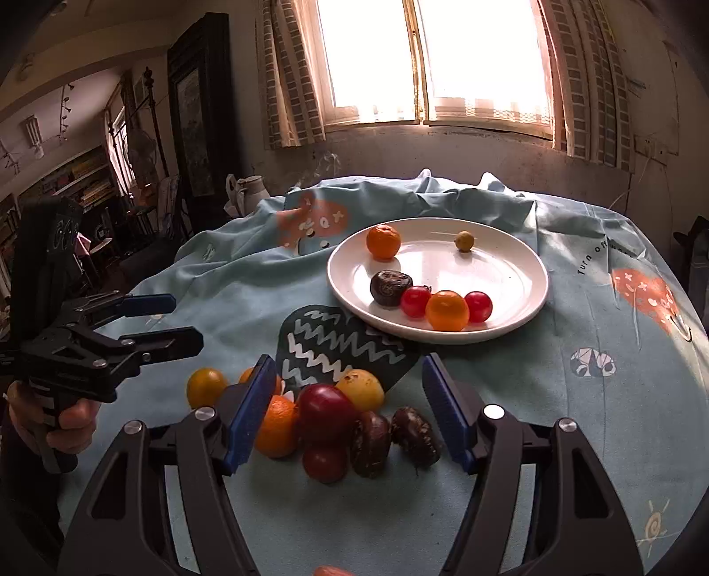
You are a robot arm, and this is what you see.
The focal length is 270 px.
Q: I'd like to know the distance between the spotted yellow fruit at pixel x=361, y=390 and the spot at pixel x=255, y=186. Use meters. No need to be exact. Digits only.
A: 1.03
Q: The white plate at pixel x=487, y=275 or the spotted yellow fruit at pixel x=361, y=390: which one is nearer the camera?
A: spotted yellow fruit
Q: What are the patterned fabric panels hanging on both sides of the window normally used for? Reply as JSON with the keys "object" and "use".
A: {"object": "curtains", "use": "covering a window to block light and give privacy"}
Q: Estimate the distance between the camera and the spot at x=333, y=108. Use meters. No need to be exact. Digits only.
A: 1.12
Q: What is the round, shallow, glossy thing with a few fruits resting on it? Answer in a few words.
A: A white plate
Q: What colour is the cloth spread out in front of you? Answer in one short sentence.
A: The cloth is mostly a muted blue-green.
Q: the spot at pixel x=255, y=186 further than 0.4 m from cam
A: Yes
